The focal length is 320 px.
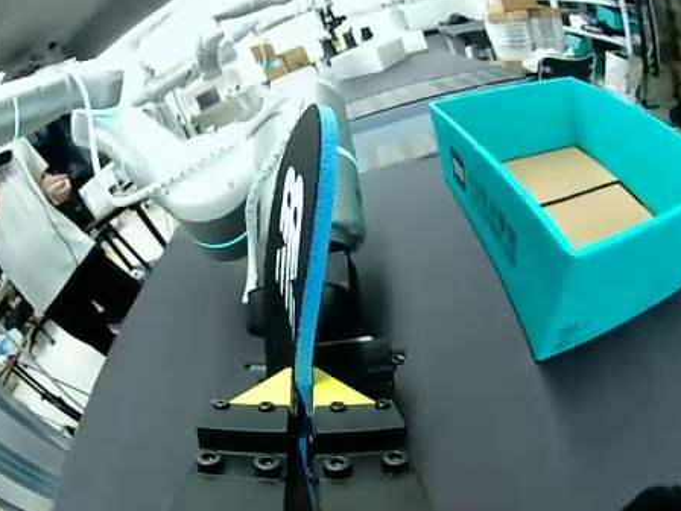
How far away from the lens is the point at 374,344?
0.234 meters

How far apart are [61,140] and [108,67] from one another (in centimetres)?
219.8

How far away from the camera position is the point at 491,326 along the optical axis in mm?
305

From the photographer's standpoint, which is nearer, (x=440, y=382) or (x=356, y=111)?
(x=440, y=382)

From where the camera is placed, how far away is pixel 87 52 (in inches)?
118.52

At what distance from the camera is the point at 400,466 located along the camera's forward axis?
6.6 centimetres

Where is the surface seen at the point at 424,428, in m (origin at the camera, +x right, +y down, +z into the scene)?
(0.080, 0.154, 0.252)

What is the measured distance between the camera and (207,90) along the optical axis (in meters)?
3.708

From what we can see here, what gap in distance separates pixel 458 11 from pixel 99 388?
4.824 meters

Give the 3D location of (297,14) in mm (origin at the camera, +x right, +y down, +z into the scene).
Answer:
(-242, -1631, 1700)

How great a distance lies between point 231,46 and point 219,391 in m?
1.955

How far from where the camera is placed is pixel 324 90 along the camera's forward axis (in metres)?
0.308

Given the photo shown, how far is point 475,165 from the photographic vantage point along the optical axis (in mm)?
327

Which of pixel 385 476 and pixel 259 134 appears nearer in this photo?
pixel 385 476

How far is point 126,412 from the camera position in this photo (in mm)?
352

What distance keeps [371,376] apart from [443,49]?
386.0 centimetres

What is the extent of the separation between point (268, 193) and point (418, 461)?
271 mm

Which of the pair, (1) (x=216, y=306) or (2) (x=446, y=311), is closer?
(2) (x=446, y=311)

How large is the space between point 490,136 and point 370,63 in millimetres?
1344

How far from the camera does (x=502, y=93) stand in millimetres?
428

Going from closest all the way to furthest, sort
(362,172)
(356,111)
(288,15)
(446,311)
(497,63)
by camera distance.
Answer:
(446,311), (362,172), (356,111), (288,15), (497,63)

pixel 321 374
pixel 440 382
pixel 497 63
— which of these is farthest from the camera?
pixel 497 63

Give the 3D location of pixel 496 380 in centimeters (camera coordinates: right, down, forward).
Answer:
(15.0, 11.7, 26.0)
